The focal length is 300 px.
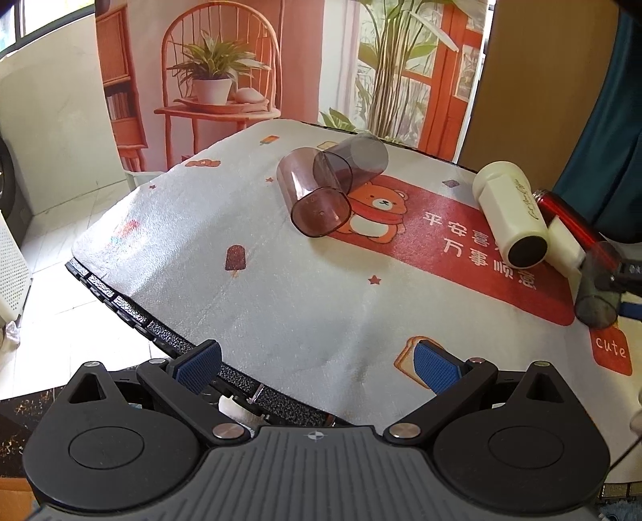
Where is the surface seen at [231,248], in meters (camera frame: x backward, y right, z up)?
(-0.316, -0.094, 0.025)

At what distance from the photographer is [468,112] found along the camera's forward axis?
621 mm

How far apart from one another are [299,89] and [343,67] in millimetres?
138

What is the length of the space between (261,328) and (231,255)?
9.6cm

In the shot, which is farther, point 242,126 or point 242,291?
point 242,126

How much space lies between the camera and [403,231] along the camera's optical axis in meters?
0.357

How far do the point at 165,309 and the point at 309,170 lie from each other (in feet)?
0.681

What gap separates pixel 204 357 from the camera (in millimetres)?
117

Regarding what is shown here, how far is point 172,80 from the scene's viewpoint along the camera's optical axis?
0.745 m

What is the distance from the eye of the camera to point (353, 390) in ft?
0.719

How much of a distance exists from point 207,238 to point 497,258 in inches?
14.14

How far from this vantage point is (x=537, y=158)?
0.495 meters

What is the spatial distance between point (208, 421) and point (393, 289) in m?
0.251

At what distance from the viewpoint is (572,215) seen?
33.9 cm

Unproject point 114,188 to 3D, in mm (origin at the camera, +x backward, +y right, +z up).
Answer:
(-1346, -1134, 465)

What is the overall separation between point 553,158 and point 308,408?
0.655m

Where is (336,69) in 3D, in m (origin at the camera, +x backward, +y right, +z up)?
(-0.645, 0.047, 0.522)

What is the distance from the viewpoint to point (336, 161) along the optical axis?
1.180 feet

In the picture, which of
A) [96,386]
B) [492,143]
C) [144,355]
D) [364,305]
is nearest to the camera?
[96,386]

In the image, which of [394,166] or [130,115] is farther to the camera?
[130,115]

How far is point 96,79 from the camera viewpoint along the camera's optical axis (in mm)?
925

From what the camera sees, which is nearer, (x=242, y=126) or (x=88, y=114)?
(x=242, y=126)

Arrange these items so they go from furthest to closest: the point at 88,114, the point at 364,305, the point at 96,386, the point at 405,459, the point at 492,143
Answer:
the point at 88,114 → the point at 492,143 → the point at 364,305 → the point at 96,386 → the point at 405,459
